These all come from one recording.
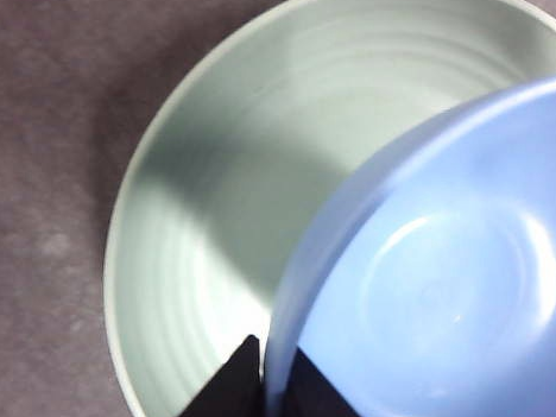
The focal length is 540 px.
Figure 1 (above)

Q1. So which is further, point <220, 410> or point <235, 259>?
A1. Point <235, 259>

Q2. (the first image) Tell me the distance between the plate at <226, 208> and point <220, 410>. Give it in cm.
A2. Around 11.4 cm

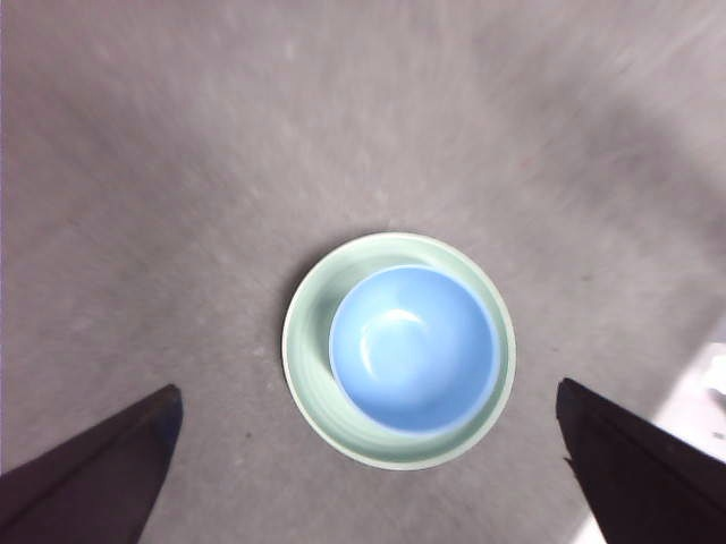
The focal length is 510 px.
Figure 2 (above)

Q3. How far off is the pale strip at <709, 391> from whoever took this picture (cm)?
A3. Around 48.9 cm

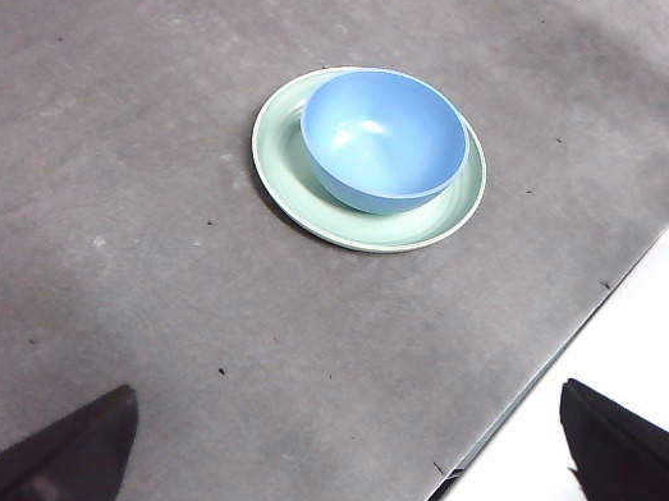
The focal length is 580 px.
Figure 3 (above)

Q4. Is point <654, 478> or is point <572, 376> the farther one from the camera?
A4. Point <572, 376>

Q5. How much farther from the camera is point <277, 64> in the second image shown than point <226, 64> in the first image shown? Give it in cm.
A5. 35.9 cm

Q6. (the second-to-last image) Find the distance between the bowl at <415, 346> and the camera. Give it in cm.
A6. Around 46.0 cm

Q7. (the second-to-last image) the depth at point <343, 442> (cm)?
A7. Around 41.9 cm

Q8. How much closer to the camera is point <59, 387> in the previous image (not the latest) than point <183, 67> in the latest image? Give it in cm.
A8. 12.6 cm

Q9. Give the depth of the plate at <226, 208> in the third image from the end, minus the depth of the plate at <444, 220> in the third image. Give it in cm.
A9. -29.5 cm

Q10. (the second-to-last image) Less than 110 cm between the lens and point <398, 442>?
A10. Yes

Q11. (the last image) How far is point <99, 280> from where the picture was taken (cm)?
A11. Around 41.8 cm

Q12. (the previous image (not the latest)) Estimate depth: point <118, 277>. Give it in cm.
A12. Around 44.9 cm

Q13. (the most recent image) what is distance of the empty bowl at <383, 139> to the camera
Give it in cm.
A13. Around 51.6 cm

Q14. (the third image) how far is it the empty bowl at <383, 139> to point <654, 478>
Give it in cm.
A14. Around 45.0 cm

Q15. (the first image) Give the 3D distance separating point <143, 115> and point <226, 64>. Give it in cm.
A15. Around 3.9 cm

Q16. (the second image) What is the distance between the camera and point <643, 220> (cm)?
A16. Around 53.5 cm

